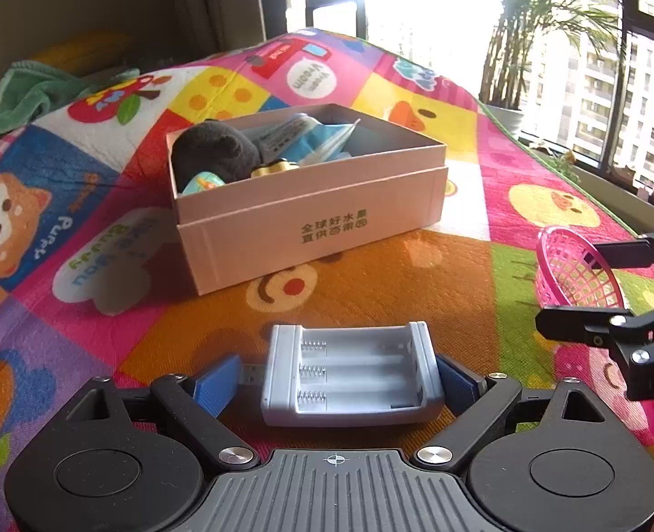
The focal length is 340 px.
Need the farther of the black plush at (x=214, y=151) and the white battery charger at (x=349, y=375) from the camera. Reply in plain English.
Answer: The black plush is further.
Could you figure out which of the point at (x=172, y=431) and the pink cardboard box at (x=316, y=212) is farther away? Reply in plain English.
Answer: The pink cardboard box at (x=316, y=212), I'd say.
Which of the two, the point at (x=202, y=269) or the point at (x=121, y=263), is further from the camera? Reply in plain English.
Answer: Farther: the point at (x=121, y=263)
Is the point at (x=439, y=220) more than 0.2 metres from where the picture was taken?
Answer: Yep.
